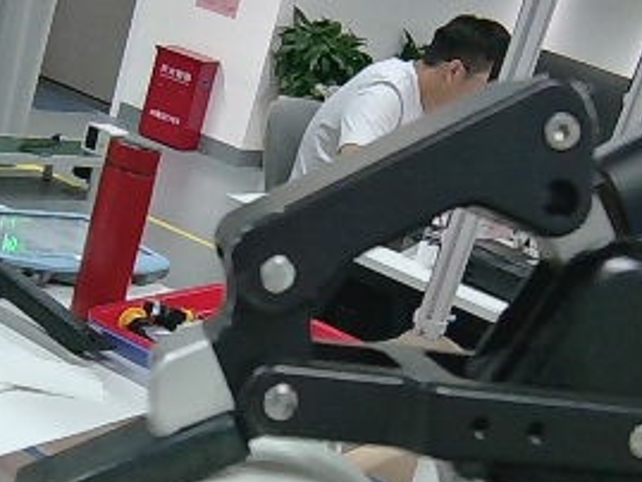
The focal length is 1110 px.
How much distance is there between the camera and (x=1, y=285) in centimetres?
129.7

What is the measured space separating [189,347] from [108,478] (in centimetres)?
2.4

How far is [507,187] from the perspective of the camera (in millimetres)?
171

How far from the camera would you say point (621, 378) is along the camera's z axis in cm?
17.6

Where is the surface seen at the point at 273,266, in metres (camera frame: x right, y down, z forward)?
(-0.007, 0.004, 0.163)

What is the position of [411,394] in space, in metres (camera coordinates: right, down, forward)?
(0.014, 0.023, 0.164)

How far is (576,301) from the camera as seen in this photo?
175 mm

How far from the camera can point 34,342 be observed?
48.40 inches

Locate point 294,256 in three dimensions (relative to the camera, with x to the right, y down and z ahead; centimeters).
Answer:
(-0.4, 0.2, 16.3)

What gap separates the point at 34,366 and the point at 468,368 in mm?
1041

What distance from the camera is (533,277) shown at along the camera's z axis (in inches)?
7.42

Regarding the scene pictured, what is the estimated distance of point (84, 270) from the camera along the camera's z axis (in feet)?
4.335

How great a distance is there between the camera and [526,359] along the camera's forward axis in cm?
17.7

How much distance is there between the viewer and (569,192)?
0.178 metres

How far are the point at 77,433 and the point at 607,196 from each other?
894mm
